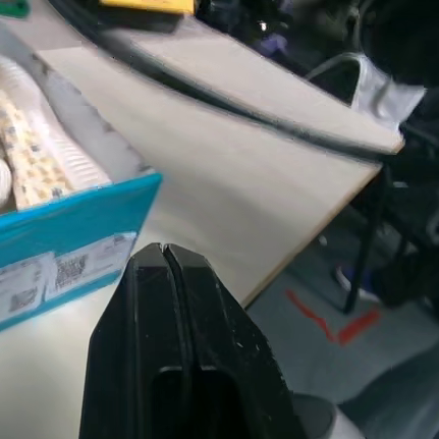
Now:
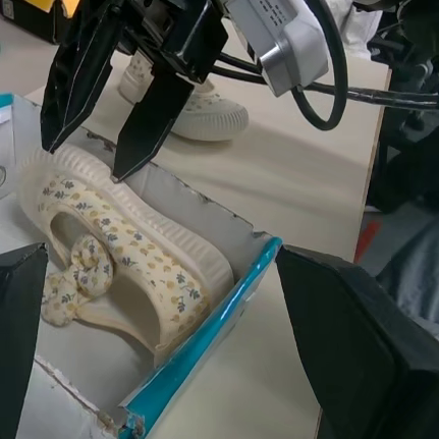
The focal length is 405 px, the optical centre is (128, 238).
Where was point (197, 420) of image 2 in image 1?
[30, 343]
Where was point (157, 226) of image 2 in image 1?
[58, 146]
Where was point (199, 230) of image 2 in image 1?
[98, 162]
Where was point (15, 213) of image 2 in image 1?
out of view
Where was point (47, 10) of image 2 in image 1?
out of view
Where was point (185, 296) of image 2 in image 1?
hidden
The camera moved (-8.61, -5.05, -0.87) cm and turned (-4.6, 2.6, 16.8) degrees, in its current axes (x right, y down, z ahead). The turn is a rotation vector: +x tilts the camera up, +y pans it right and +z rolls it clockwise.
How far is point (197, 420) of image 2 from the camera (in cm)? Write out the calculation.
In image 1: (30, 343)
Lens distortion: small
Corrected for the turn = (30, 343) rotated by (4.6, -2.6, -16.8) degrees = (42, 336)
Disparity in x = 42 - 197 = -155 px
Pixels from centre = 42 - 128 = -86 px
Depth = (focal length * move right - pixels from centre * move ahead) / disparity = (405 * (-8.61) - (-86) * (-0.87)) / (-155) = (-3487.05 - 74.82) / (-155) = -3561.87 / (-155) = 23.0 cm
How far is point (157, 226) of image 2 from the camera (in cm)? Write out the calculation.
In image 1: (58, 146)
Lens distortion: small
Corrected for the turn = (58, 146) rotated by (4.6, -2.6, -16.8) degrees = (8, 138)
Disparity in x = 8 - 157 = -149 px
Pixels from centre = 8 - 128 = -120 px
Depth = (focal length * move right - pixels from centre * move ahead) / disparity = (405 * (-8.61) - (-120) * (-0.87)) / (-149) = (-3487.05 - 104.4) / (-149) = -3591.45 / (-149) = 24.1 cm
